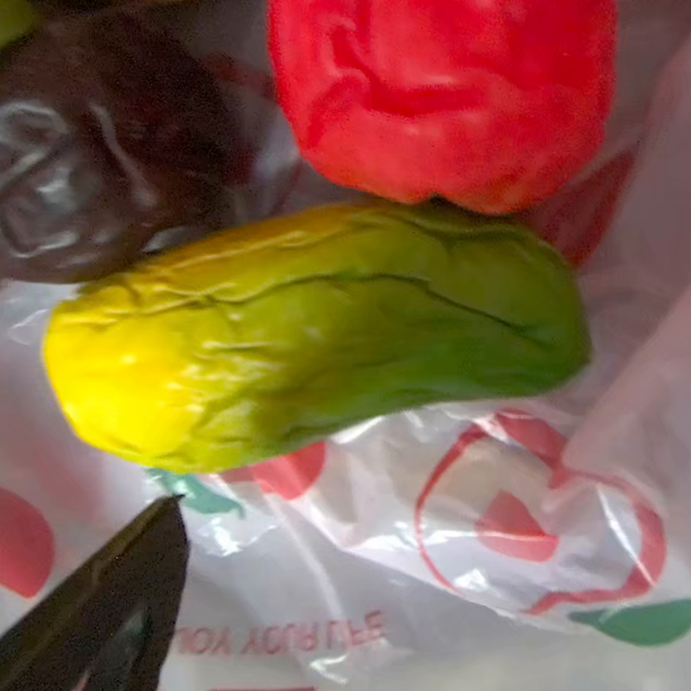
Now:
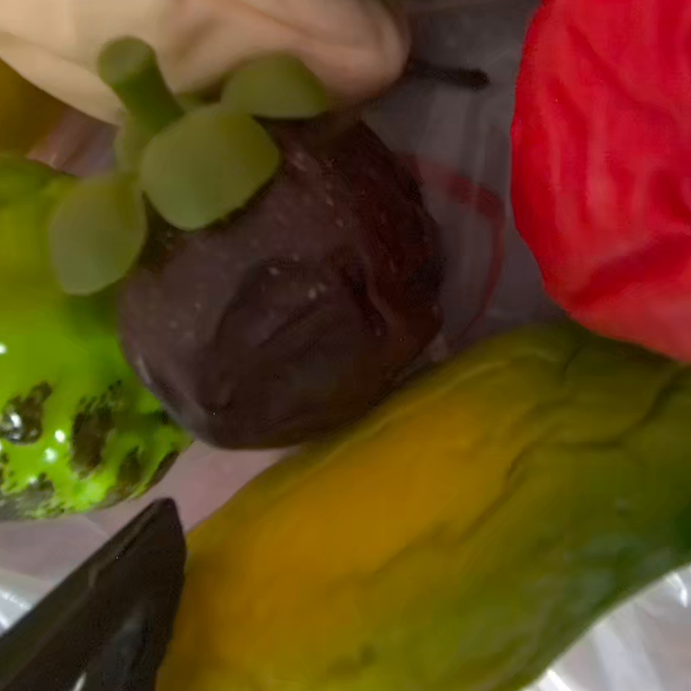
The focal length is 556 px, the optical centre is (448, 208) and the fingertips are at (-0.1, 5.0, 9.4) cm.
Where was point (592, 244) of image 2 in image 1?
[303, 90]
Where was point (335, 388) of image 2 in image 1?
[83, 223]
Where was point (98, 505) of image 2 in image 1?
out of view
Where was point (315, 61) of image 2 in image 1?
out of view
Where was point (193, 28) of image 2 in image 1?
out of view
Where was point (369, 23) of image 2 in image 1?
out of view
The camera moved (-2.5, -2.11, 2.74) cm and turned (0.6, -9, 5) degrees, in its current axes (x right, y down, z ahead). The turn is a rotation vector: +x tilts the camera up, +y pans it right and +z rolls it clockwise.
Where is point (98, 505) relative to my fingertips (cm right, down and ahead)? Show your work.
In image 1: out of view, so can't triangulate
Estimated depth ≈ 11.3 cm
Right of the camera ≈ -7.1 cm
Down from the camera ≈ 5.7 cm
From the fingertips = (right, down, depth) − fingertips = (-7.1, 5.7, 11.3) − (-0.1, 5.0, 9.4) = (-7.0, 0.7, 1.9) cm
Between the fingers? no
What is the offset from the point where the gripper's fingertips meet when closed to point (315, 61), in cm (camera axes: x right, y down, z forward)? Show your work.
In image 1: out of view, so can't triangulate
Estimated depth ≈ 11.3 cm
Right of the camera ≈ -2.7 cm
Down from the camera ≈ -2.8 cm
From the fingertips = (right, down, depth) − fingertips = (-2.7, -2.8, 11.3) − (-0.1, 5.0, 9.4) = (-2.6, -7.8, 1.9) cm
Between the fingers? no
